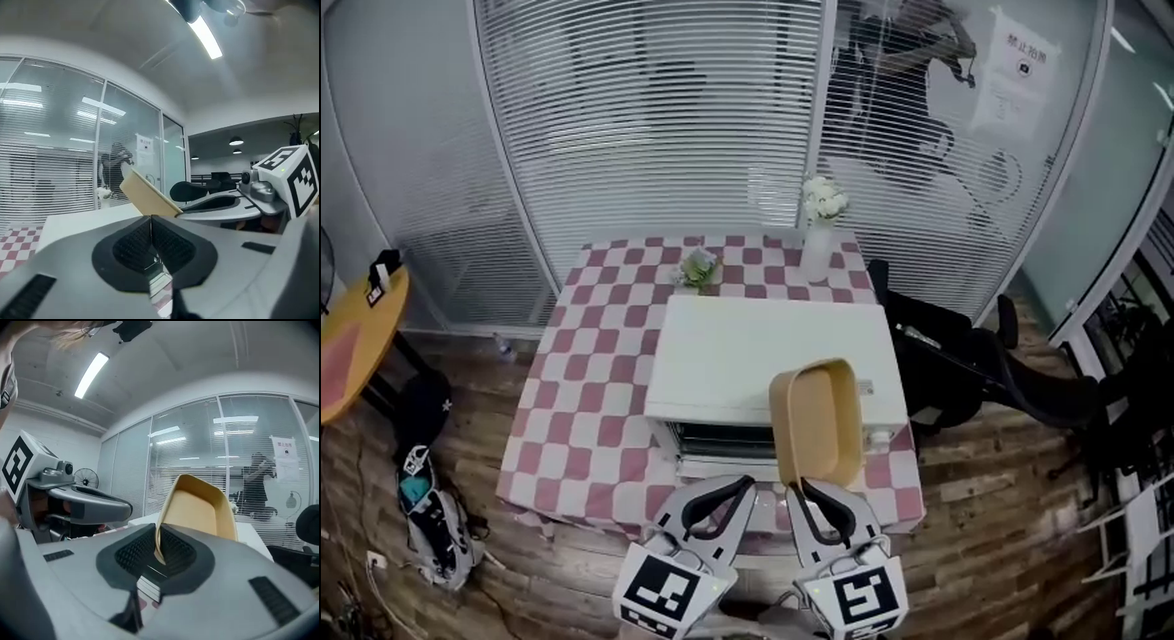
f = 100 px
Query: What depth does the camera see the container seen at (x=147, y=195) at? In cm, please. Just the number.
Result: 15
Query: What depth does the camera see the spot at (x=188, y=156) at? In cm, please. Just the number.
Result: 245
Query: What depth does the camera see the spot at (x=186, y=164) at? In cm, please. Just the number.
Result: 238
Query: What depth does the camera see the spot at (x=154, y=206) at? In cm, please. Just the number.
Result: 14
